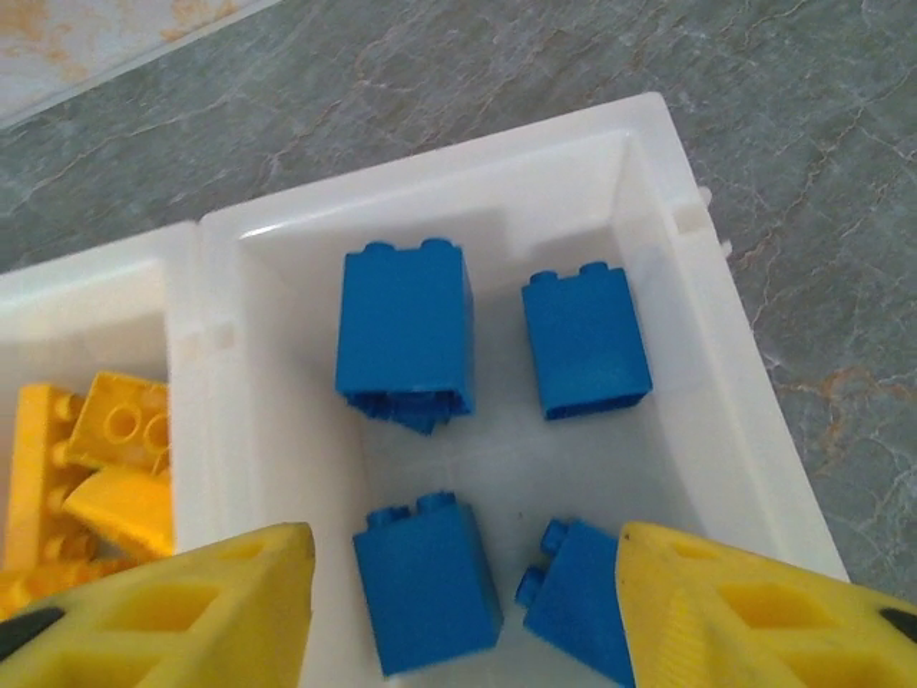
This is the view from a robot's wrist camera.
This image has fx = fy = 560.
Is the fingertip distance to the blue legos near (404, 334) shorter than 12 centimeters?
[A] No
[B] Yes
[B]
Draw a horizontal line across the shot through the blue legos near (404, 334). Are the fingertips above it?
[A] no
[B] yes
[A]
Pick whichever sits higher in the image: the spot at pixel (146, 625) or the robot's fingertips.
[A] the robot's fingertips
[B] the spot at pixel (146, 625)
[A]
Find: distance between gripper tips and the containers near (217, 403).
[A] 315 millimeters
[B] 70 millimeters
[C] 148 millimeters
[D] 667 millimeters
[B]
